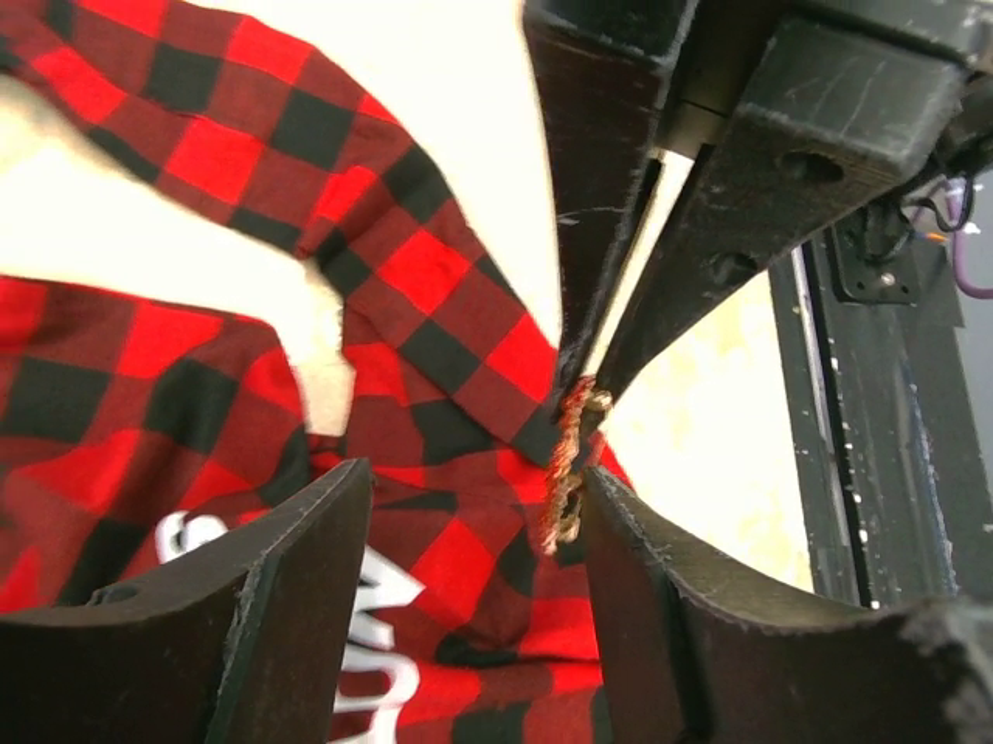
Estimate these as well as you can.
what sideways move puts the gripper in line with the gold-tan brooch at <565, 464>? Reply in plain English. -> The horizontal offset in the image from the tool tip to the gold-tan brooch at <565, 464> is 0.9 in right.
